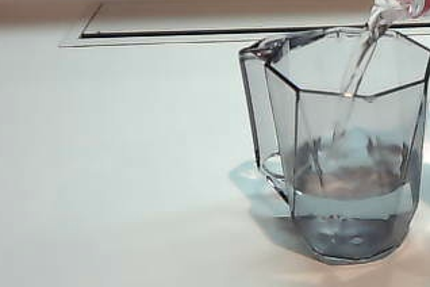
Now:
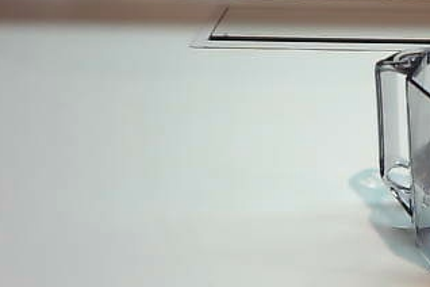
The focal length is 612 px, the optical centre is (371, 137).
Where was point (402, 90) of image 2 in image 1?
[263, 77]
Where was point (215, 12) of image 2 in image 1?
[87, 9]
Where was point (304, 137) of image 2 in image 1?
[182, 134]
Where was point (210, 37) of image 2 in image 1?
[81, 35]
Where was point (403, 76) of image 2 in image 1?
[263, 63]
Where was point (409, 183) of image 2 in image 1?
[282, 171]
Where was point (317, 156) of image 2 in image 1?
[195, 152]
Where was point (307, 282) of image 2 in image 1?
[184, 282]
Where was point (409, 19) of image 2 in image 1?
[292, 6]
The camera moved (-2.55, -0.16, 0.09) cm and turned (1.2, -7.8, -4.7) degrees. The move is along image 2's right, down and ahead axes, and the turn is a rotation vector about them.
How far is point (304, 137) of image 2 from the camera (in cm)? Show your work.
Match in image 1: (182, 134)
Lens distortion: small
Without the rotation = (182, 134) rotated by (-1.2, 7.8, 4.7) degrees = (270, 135)
Shift in x = 270 - 304 = -34 px
Pixels from centre = 270 - 371 = -101 px
Depth = (focal length * move right - pixels from centre * move ahead) / shift = (612 * (-2.55) - (-101) * 0.09) / (-34) = (-1560.6 - (-9.09)) / (-34) = -1551.51 / (-34) = 45.6 cm
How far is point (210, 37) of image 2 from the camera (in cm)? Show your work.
Match in image 1: (81, 35)
Lens distortion: small
Without the rotation = (81, 35) rotated by (-1.2, 7.8, 4.7) degrees = (186, 34)
Shift in x = 186 - 210 = -24 px
Pixels from centre = 186 - 371 = -185 px
Depth = (focal length * move right - pixels from centre * move ahead) / shift = (612 * (-2.55) - (-185) * 0.09) / (-24) = (-1560.6 - (-16.65)) / (-24) = -1543.95 / (-24) = 64.3 cm
